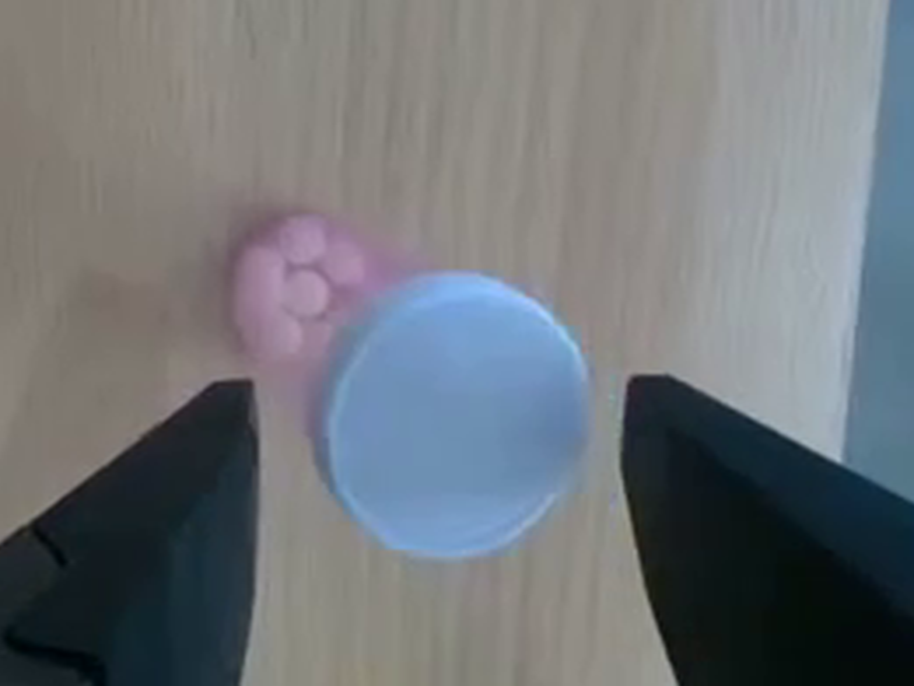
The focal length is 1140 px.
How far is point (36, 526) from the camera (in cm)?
7.4
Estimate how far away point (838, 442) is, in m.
0.194
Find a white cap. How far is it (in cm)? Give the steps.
Position in the image: (449, 397)
Edges: (352, 513), (550, 315)
Span in the image = √((550 − 352)² + (513 − 315)²) = 280 px
True span ≈ 2.6 cm
Depth = focal length × true span ÷ span in the image = 1140 × 2.6 ÷ 280 = 10.6 cm
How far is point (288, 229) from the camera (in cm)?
15.8
